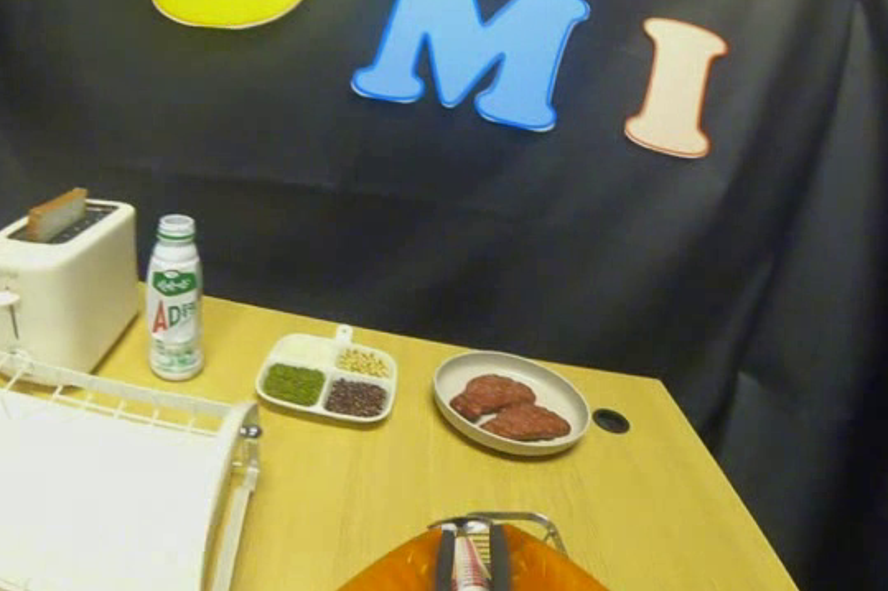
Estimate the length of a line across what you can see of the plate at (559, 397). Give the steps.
Real span: about 19.6 cm
Opposite edges: (434, 379), (584, 429)
Span in the image = sqrt((584 - 434)^2 + (429 - 379)^2) = 158 px
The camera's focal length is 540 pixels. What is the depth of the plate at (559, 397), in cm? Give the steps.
Depth = focal length * real span / span in the image = 540 * 19.6 / 158 = 67.0 cm
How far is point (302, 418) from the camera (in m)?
0.542
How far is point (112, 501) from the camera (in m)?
0.337
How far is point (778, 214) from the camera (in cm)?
93.3
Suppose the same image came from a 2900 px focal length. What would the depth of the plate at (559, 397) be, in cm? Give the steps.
Depth = focal length * real span / span in the image = 2900 * 19.6 / 158 = 359.7 cm
